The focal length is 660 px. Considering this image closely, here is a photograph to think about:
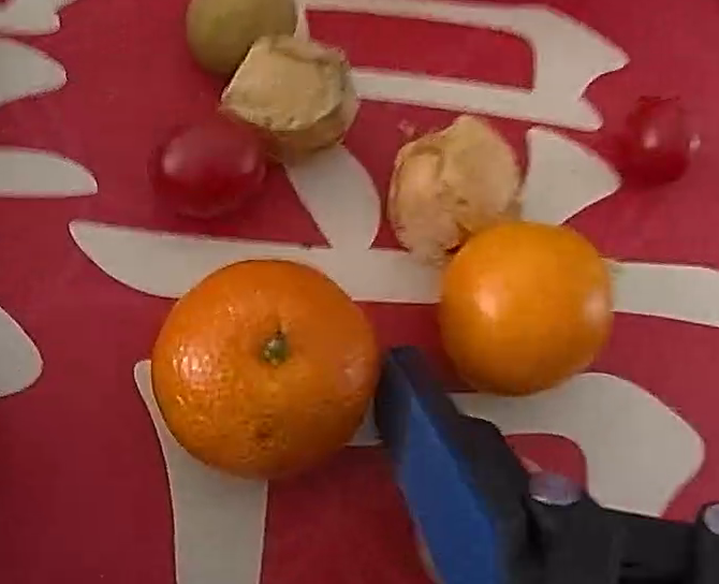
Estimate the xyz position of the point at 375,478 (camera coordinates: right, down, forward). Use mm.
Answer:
(4, 36, 126)

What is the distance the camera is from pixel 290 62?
5.09 inches

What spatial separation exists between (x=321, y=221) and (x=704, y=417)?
11.1cm

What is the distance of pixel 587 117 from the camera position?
18.0 cm

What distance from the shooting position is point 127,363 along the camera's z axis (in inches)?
4.77

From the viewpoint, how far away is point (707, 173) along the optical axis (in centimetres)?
18.6

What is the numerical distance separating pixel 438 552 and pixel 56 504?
0.222 feet

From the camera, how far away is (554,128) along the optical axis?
174 millimetres

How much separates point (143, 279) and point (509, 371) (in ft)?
0.244

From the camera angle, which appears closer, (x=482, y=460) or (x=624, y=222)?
(x=482, y=460)

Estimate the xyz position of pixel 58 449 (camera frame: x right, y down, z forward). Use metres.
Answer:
(-0.054, 0.031, 0.111)

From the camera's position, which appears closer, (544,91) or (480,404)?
(480,404)

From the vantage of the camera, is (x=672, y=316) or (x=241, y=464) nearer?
(x=241, y=464)

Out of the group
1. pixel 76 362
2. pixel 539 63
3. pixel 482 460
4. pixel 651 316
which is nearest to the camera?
pixel 482 460

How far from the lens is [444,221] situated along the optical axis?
13.3 cm

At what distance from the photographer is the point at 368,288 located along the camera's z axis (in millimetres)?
141

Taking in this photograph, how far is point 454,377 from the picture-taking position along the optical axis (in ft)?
0.454

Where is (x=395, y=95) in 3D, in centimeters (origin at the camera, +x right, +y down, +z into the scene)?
(1.0, -4.9, 16.4)

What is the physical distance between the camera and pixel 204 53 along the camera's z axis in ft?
0.464

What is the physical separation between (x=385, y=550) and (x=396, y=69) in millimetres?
117

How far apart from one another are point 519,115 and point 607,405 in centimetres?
7.9

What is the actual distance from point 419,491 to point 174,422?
41 mm

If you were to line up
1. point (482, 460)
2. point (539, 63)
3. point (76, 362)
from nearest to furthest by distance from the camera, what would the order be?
point (482, 460)
point (76, 362)
point (539, 63)
